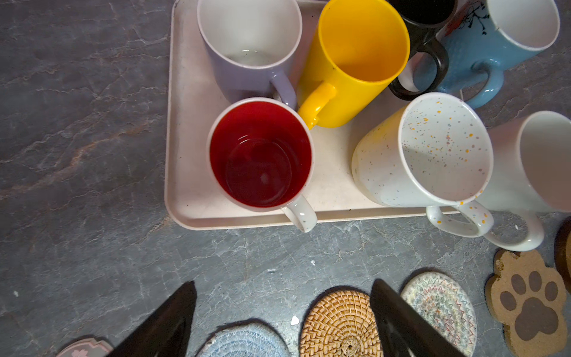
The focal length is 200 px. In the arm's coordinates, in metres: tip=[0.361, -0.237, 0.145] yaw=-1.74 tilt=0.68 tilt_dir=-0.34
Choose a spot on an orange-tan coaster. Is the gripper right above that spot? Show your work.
Orange-tan coaster: pixel (518, 281)
Spot straight below the gripper: (264, 251)
Gap right in the image: about 0.326 m
Gap up in the image: about -0.042 m
Image right, in the arm's axes = (cos(yaw), sin(yaw)) = (cos(-1.74), sin(-1.74)) = (-0.168, -0.986)
Image up, in the arm's axes = (-sin(yaw), cos(yaw)) = (0.986, -0.168)
Move = gap right * image right + gap up * image up = 0.326 * (-0.168, -0.986) + (-0.042) * (0.986, -0.168) = (-0.096, -0.314) m
Goal = tip + move = (0.361, -0.237) + (-0.096, -0.314) = (0.265, -0.551) m
Distance to move = sqrt((-0.096)^2 + (-0.314)^2) = 0.328 m
Lined up (within 0.02 m)? 0.328 >= 0.02, so no
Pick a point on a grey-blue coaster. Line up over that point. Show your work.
Grey-blue coaster: pixel (250, 340)
Spot straight below the gripper: (264, 251)
Gap right in the image: about -0.013 m
Gap up in the image: about -0.079 m
Image right, in the arm's axes = (cos(yaw), sin(yaw)) = (cos(-1.74), sin(-1.74)) = (-0.168, -0.986)
Image up, in the arm's axes = (-sin(yaw), cos(yaw)) = (0.986, -0.168)
Move = gap right * image right + gap up * image up = -0.013 * (-0.168, -0.986) + (-0.079) * (0.986, -0.168) = (-0.076, 0.026) m
Goal = tip + move = (0.361, -0.237) + (-0.076, 0.026) = (0.285, -0.211) m
Distance to move = sqrt((-0.076)^2 + 0.026^2) = 0.080 m
Lined up before the move (within 0.02 m)? 0.080 >= 0.02, so no
